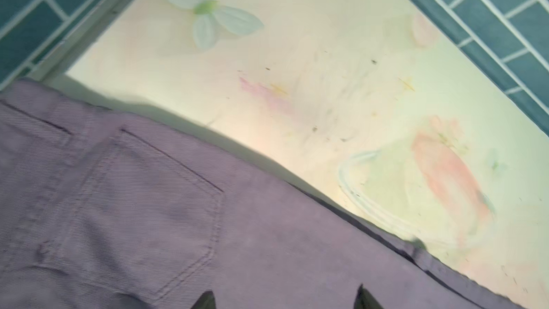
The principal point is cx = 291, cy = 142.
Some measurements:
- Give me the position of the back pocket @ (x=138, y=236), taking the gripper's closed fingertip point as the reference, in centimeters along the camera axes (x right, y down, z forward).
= (-14.9, 2.6, 13.8)
